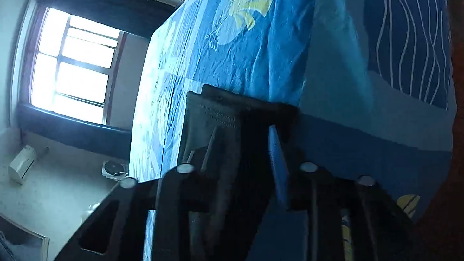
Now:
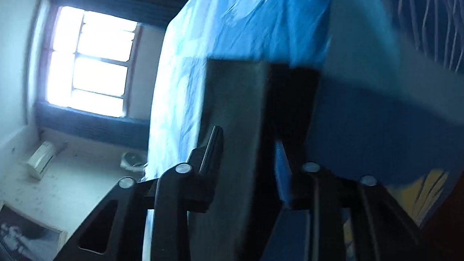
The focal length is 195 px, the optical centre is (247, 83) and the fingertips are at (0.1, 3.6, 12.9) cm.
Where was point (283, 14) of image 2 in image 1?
[264, 46]
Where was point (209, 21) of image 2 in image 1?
[192, 40]
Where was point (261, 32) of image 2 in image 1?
[242, 62]
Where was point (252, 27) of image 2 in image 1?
[233, 55]
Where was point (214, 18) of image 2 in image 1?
[197, 39]
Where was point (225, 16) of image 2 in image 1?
[209, 38]
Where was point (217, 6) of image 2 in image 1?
[201, 26]
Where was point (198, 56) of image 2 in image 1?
[181, 74]
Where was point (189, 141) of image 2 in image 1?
[171, 157]
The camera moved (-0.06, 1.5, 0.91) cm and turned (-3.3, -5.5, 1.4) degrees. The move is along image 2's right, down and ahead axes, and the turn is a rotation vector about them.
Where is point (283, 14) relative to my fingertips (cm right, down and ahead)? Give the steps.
In image 1: (264, 46)
Lens distortion: too large to triangulate
Estimated depth ≈ 14.4 cm
Right of the camera ≈ 2.8 cm
Down from the camera ≈ -5.4 cm
From the fingertips = (right, down, depth) - fingertips = (2.8, -5.4, 14.4) - (0.1, 3.6, 12.9) = (2.7, -9.0, 1.5) cm
Between the fingers? no
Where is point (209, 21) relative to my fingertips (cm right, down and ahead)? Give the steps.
In image 1: (192, 40)
Lens distortion: small
Without the rotation = (192, 40) rotated by (3.3, 5.5, -1.4) degrees = (210, 30)
Shift in y = 30 - 21 = 9 px, too small to triangulate
Estimated depth ≈ 32.7 cm
Right of the camera ≈ -6.8 cm
Down from the camera ≈ -11.0 cm
From the fingertips = (right, down, depth) - fingertips = (-6.8, -11.0, 32.7) - (0.1, 3.6, 12.9) = (-6.9, -14.6, 19.8) cm
Between the fingers? no
